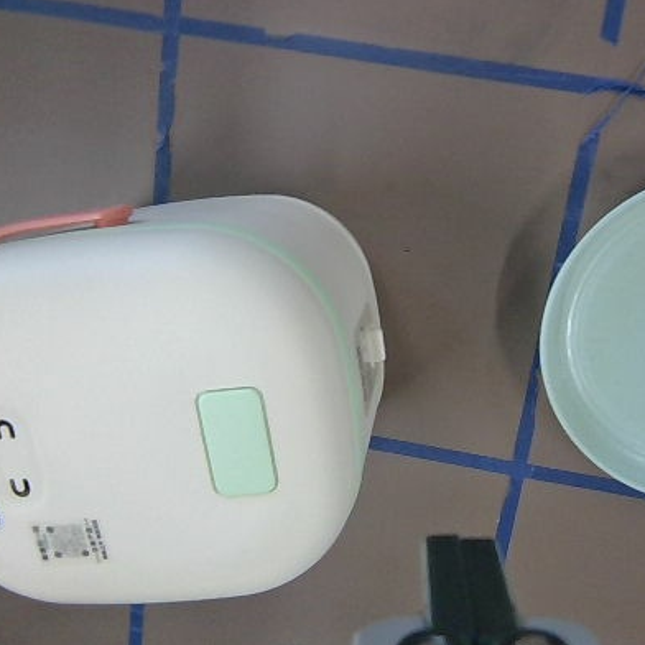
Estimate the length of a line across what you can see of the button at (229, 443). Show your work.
True size ≈ 2.5 cm
Opposite edges: (206, 448), (269, 436)
Size in the image = sqrt((269 - 206)^2 + (448 - 436)^2) = 64 px
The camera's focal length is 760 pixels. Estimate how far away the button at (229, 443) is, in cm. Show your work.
Distance = focal length * true size / size in the image = 760 * 2.5 / 64 = 29.7 cm
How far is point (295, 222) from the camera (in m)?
0.36
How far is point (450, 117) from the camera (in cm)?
43.2
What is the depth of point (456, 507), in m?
0.50
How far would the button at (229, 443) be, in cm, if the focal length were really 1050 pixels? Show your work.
Distance = focal length * true size / size in the image = 1050 * 2.5 / 64 = 41.0 cm
